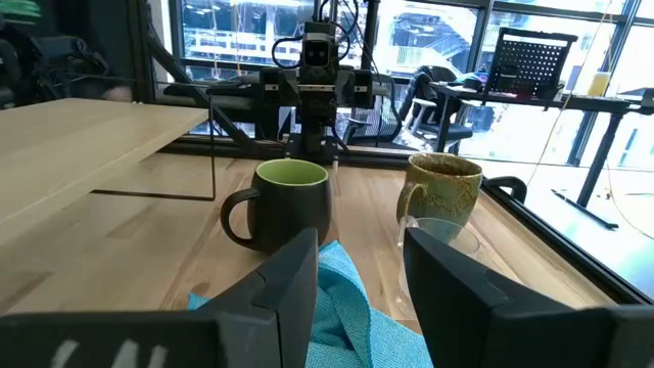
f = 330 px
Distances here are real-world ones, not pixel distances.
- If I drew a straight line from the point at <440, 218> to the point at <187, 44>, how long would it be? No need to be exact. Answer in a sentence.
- Taking depth into account, the point at <440, 218> and the point at <187, 44> are 3.6 metres apart.
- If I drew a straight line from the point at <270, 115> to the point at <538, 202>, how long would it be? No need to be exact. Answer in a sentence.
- Taking depth into account, the point at <270, 115> and the point at <538, 202> are 3.1 metres apart.
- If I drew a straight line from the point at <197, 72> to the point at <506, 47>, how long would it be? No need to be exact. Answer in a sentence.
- Taking depth into account, the point at <197, 72> and the point at <506, 47> are 2.8 metres apart.
